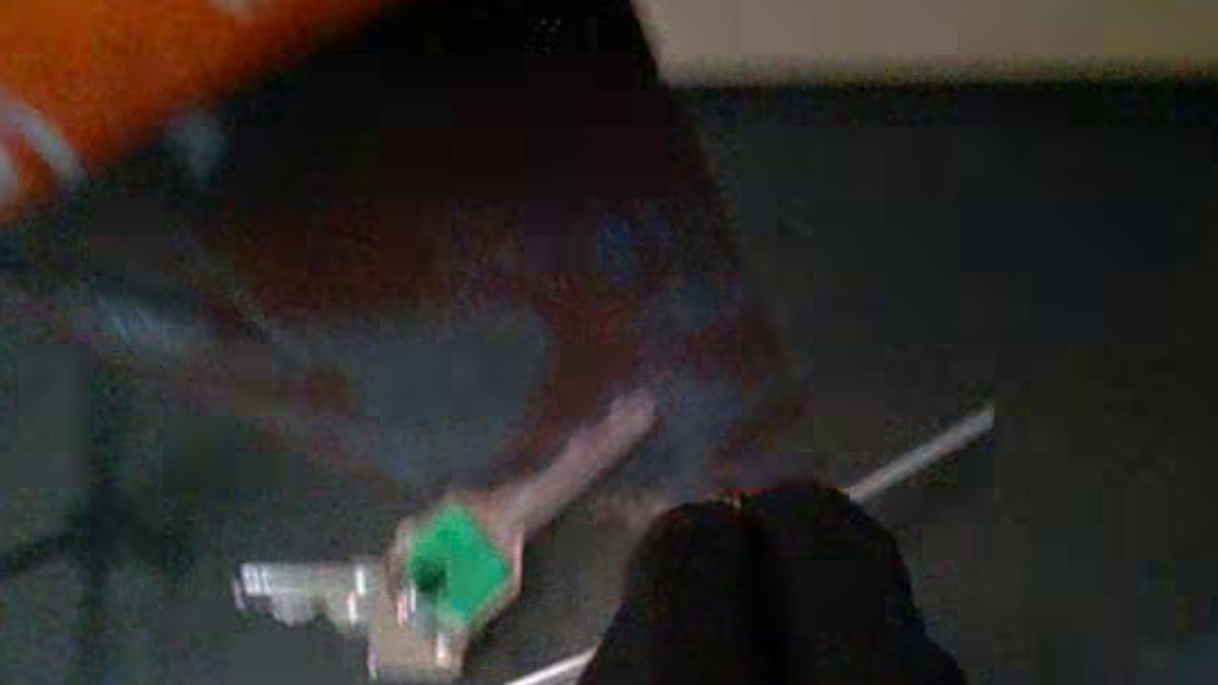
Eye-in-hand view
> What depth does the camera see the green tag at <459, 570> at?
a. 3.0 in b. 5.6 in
b
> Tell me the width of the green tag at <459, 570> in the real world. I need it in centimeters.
1.4 cm
